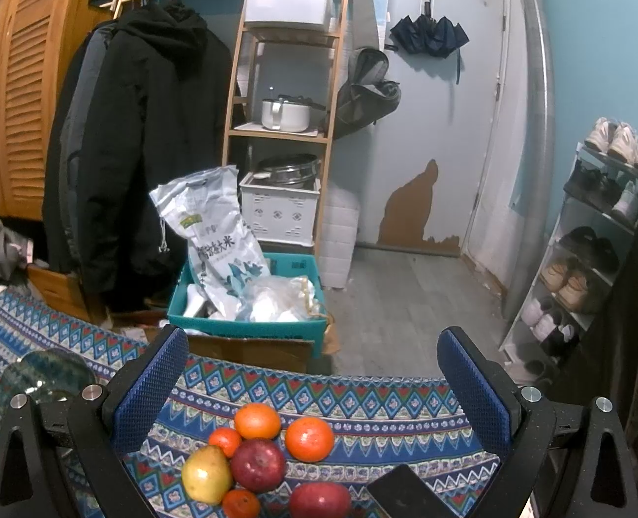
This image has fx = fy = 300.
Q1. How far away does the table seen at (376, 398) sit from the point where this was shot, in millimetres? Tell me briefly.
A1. Maybe 450 millimeters.

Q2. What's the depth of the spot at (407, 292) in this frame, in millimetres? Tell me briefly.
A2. The depth is 1439 millimeters.

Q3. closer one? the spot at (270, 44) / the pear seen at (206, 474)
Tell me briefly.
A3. the pear seen at (206, 474)

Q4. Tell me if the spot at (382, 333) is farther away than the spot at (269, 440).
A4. yes

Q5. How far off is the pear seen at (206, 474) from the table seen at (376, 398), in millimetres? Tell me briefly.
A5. Around 287 millimeters.

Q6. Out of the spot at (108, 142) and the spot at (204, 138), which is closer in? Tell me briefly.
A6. I'd say the spot at (108, 142).

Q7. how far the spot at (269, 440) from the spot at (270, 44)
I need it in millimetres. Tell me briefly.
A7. That's roughly 1149 millimeters.

